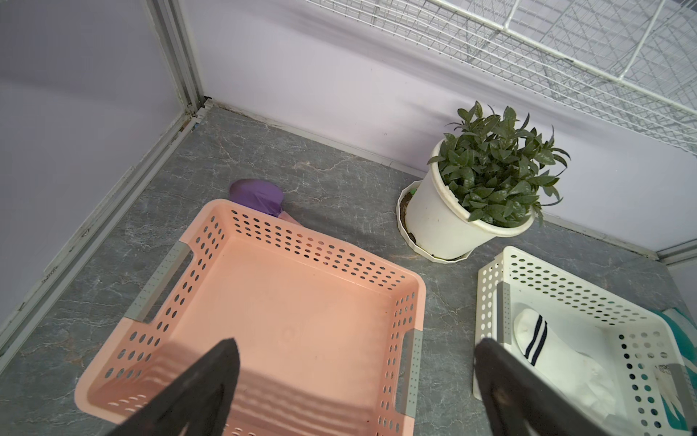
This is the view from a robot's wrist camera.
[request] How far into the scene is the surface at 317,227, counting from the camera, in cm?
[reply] The camera is 42.0 cm from the surface at 317,227.
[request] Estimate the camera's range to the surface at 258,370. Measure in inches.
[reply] I'd say 11.9 in.
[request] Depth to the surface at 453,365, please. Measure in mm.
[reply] It's about 364 mm away.
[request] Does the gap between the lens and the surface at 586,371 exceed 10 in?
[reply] yes
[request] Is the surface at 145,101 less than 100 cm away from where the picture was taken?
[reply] yes
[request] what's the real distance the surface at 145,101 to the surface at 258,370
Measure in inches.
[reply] It comes to 17.6 in.
